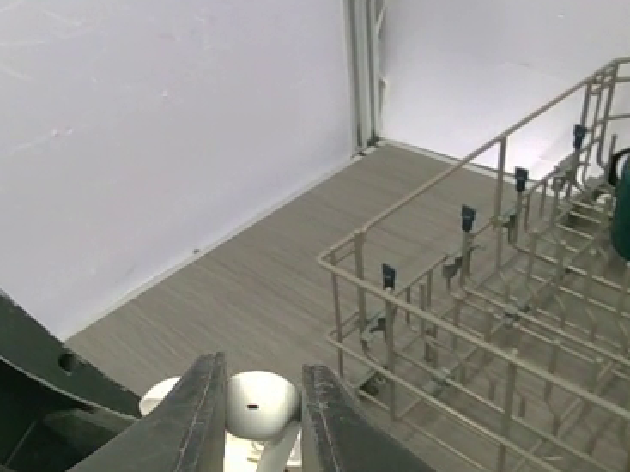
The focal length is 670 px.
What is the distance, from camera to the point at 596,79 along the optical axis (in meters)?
0.676

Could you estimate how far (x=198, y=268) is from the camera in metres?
0.736

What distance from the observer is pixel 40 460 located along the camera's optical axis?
0.216 m

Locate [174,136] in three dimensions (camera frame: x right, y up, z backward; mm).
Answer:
(-159, 111, -764)

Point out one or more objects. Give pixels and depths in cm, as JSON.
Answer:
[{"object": "earbud", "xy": [263, 416], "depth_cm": 14.3}]

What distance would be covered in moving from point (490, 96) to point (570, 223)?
22.1 cm

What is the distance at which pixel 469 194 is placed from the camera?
2.643 ft

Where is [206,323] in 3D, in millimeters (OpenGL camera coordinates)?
(-107, -87, -656)

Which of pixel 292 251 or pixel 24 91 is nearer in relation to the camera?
pixel 24 91

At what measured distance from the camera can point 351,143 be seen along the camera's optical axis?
0.990 meters

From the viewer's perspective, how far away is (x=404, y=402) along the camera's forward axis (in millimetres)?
547

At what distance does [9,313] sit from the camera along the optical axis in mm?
213

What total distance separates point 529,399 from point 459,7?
496 mm

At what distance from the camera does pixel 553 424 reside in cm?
47.9

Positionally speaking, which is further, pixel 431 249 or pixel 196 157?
pixel 196 157

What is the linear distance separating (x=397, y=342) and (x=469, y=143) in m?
0.393

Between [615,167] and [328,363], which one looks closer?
[328,363]

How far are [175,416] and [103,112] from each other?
2.091ft
